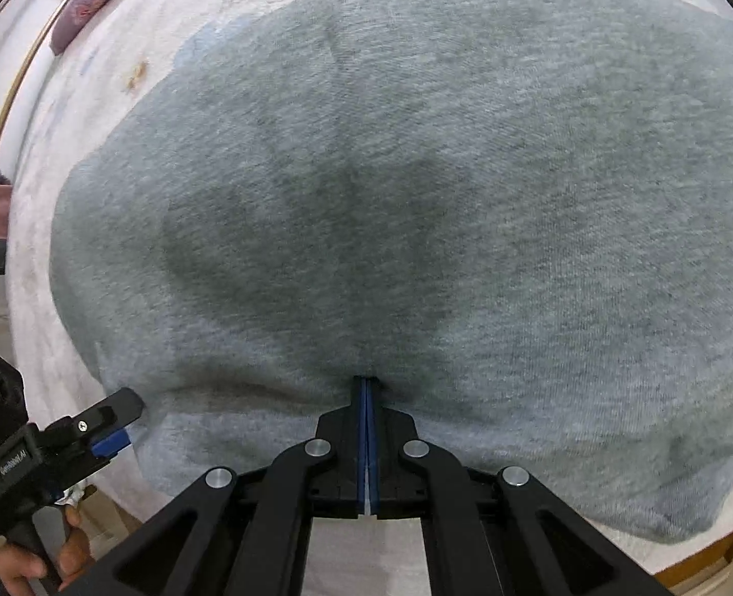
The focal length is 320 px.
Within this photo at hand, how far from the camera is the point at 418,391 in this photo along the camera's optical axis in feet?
0.331

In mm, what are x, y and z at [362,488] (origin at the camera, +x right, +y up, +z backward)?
(-1, -46, -68)

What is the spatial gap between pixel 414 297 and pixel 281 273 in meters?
0.045

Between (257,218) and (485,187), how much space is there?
0.074 meters

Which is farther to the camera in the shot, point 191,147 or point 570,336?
point 191,147

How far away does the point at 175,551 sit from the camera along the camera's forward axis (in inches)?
1.79

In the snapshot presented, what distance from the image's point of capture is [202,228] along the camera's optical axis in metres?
0.109

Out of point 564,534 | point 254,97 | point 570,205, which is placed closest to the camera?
point 564,534

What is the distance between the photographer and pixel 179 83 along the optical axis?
10.8 cm

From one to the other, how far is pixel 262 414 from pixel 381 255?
0.264 feet

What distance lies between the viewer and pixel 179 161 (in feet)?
0.360

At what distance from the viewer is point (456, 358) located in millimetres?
94

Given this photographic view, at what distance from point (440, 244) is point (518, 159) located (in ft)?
0.117

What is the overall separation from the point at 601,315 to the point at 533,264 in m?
0.029

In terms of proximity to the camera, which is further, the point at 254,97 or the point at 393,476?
the point at 254,97

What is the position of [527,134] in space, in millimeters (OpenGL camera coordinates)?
(47, 48, -75)

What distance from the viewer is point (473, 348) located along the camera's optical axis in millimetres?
92

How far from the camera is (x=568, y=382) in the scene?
0.277ft

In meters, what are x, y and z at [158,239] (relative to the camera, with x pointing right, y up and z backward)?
(-0.092, 0.027, -0.117)

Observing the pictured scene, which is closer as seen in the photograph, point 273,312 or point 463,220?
point 463,220

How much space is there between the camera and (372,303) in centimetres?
9.8

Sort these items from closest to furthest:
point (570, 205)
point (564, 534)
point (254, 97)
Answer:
point (564, 534)
point (570, 205)
point (254, 97)

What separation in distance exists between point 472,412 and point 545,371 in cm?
2.8
